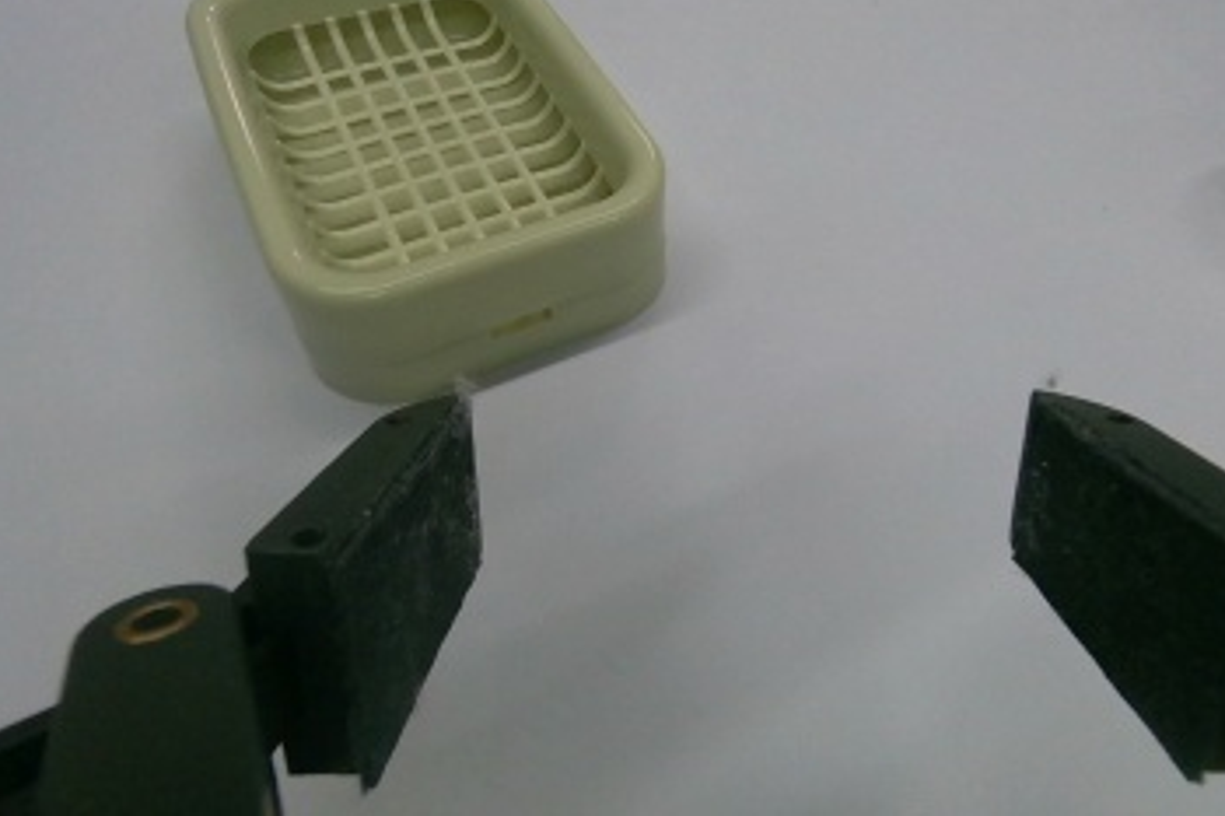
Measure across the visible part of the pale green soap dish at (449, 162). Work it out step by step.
Actual span ≈ 8.4 cm
Opposite edges: (253, 213), (612, 84)
Span in the image = √((612 - 253)² + (213 - 84)²) = 381 px
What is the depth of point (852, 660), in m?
0.14
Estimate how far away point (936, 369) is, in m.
0.18
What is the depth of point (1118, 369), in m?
0.18
